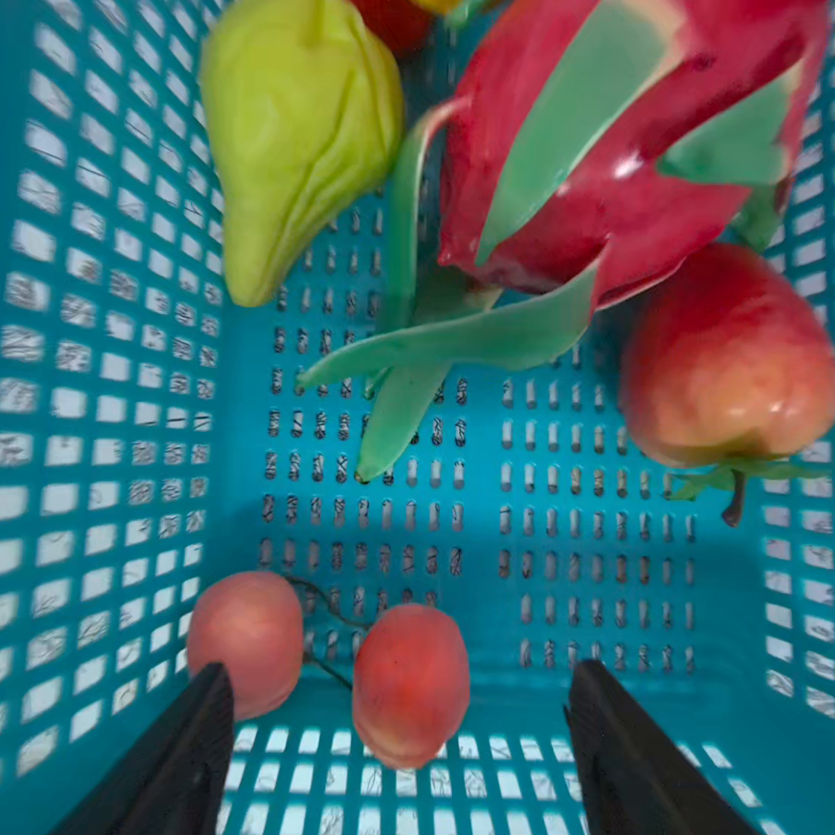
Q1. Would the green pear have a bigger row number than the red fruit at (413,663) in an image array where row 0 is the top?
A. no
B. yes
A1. A

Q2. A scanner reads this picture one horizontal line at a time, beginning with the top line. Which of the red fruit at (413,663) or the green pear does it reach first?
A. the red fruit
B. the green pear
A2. B

